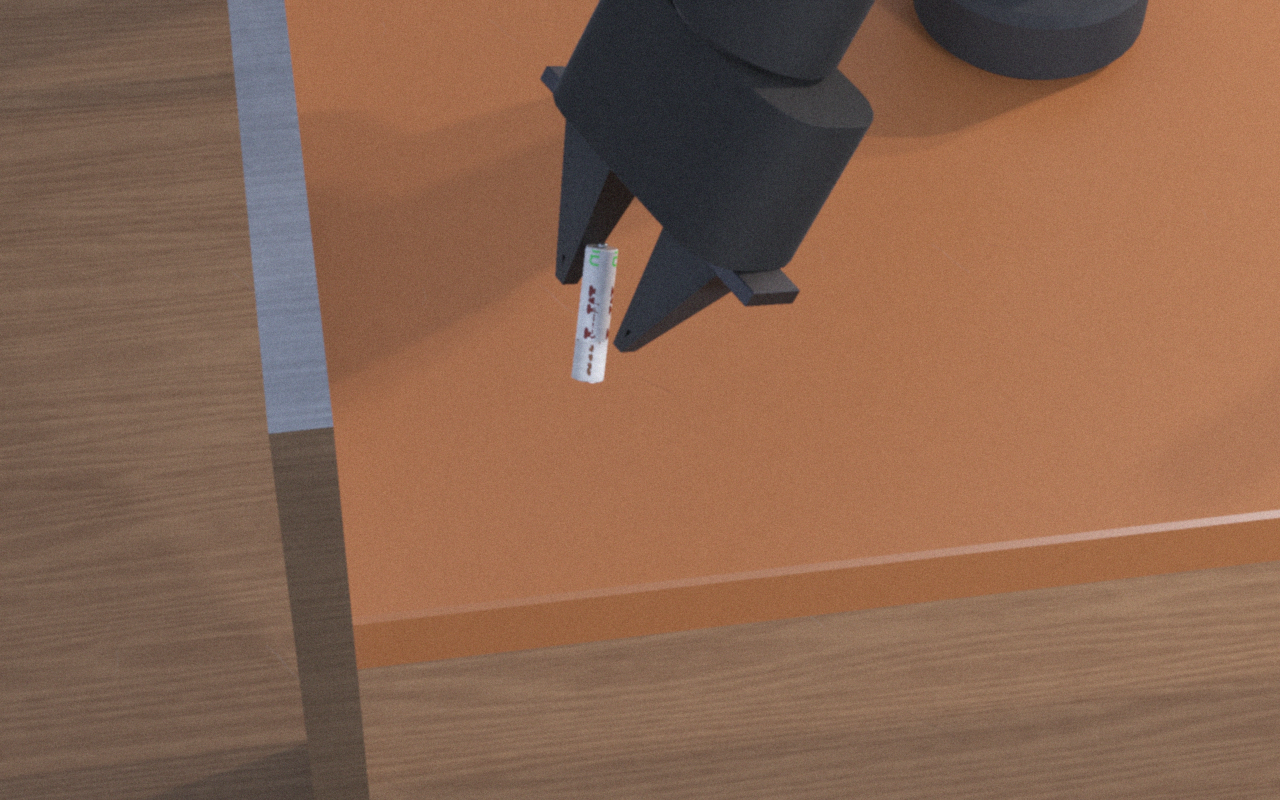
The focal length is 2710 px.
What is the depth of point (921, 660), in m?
1.939
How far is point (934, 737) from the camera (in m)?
1.896
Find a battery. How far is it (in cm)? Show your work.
Position in the image: (594, 312)
Opposite edges: (587, 381), (602, 242)
Size in the image = sqrt((602 - 587)^2 + (381 - 242)^2) = 140 px
True size: about 4.6 cm
Distance from the camera = focal length * true size / size in the image = 2710 * 4.6 / 140 = 89.0 cm
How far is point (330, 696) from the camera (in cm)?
94.2
